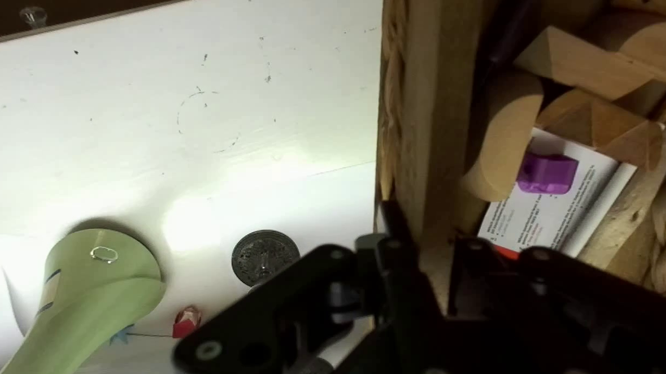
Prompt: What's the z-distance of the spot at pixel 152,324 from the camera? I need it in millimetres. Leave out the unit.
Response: 567

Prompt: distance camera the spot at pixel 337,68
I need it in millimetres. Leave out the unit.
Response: 480

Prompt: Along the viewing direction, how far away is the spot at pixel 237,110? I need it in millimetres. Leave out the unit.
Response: 482

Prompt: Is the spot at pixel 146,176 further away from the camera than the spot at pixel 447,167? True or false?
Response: True

